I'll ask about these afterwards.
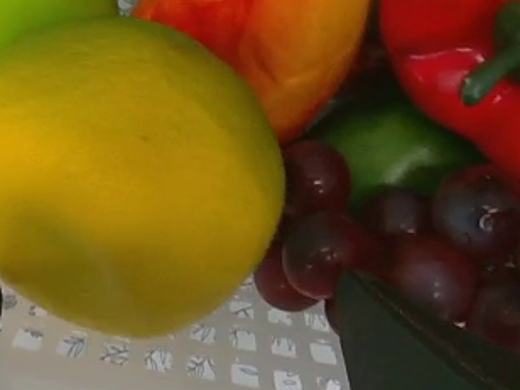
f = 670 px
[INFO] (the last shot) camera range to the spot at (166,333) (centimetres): 14
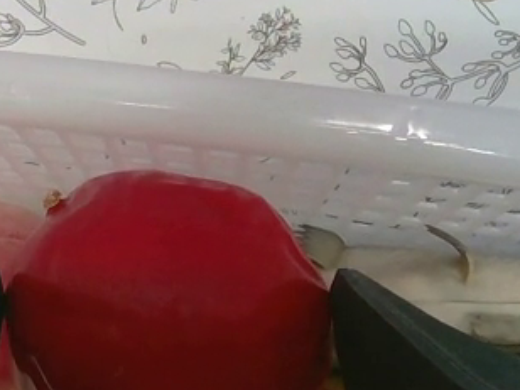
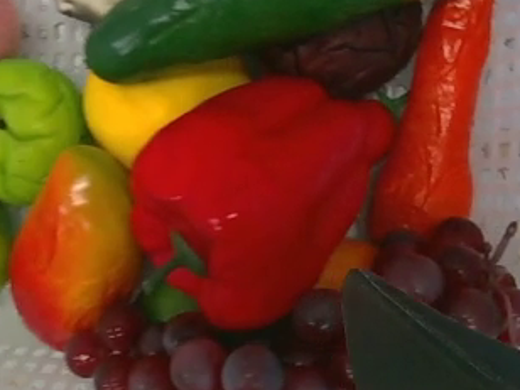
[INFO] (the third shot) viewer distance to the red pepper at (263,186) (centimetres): 22
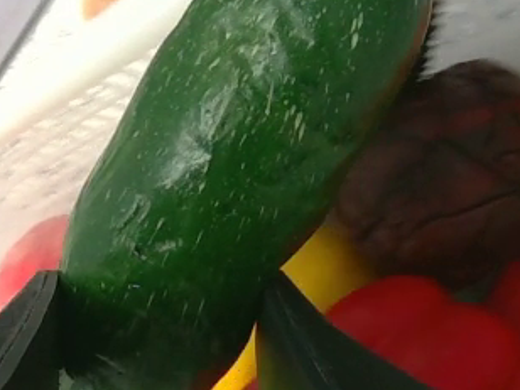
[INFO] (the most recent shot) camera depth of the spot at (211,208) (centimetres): 11
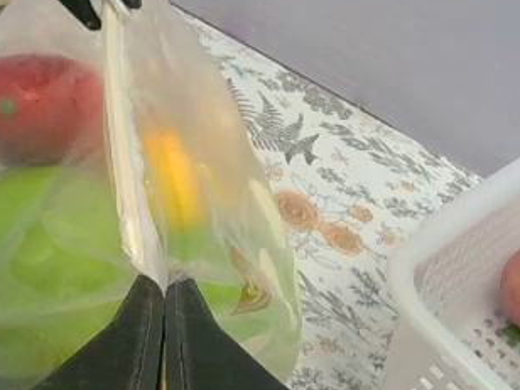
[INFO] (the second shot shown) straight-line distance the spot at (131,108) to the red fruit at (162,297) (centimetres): 4
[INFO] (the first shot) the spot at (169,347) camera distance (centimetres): 15
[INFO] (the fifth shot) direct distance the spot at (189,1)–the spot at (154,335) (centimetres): 65
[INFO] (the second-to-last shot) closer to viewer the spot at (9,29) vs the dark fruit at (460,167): dark fruit at (460,167)
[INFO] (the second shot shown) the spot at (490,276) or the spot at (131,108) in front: spot at (131,108)
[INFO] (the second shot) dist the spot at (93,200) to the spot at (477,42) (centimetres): 17
